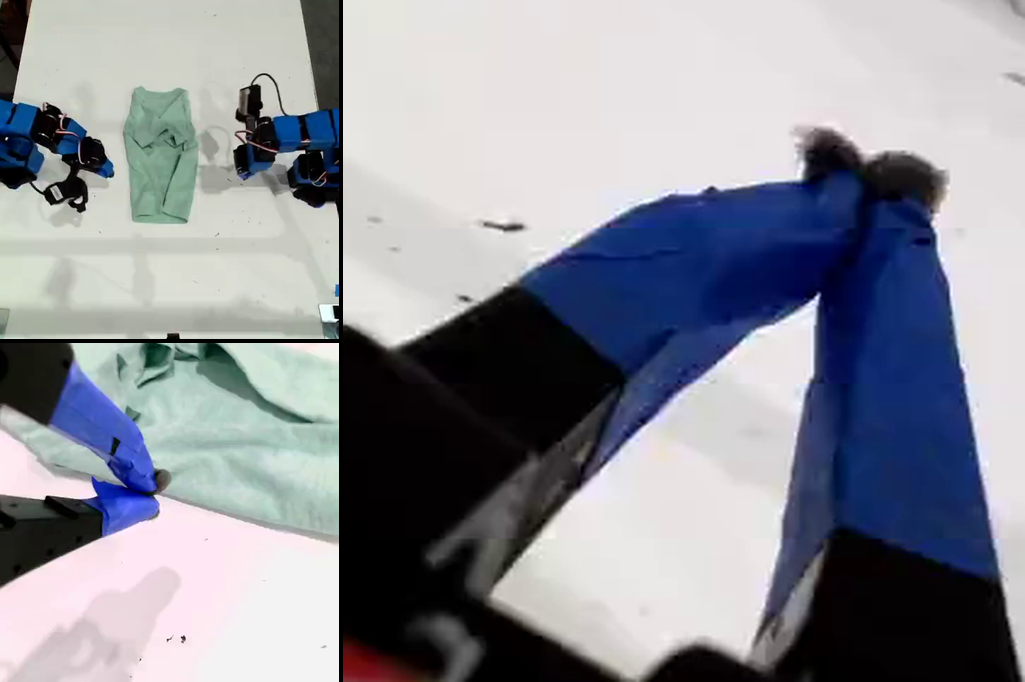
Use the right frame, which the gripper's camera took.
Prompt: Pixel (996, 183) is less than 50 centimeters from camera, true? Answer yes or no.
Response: Yes

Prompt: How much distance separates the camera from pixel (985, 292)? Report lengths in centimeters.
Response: Roughly 23.9 centimeters.

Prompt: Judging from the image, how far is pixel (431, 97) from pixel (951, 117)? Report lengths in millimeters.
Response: My estimate is 114 millimeters.

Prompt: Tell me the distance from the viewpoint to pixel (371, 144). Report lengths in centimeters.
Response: Around 28.0 centimeters.

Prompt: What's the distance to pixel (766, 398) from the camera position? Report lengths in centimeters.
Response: Pixel (766, 398) sits about 27.8 centimeters away.

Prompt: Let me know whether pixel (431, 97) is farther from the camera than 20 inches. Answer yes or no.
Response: No

